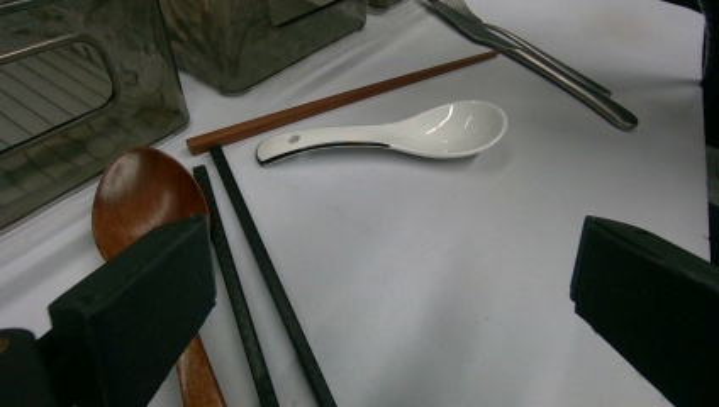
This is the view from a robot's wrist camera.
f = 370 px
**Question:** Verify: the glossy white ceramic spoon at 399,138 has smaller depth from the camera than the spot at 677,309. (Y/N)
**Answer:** N

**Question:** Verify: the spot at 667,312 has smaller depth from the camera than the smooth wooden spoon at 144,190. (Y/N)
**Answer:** Y

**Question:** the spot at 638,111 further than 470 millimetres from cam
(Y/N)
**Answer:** N

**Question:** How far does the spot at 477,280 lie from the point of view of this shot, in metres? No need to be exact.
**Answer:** The spot at 477,280 sits about 0.16 metres away.

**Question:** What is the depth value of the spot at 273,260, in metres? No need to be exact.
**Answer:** Looks like 0.15 metres.

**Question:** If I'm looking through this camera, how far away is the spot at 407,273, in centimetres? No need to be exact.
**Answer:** Around 16 centimetres.

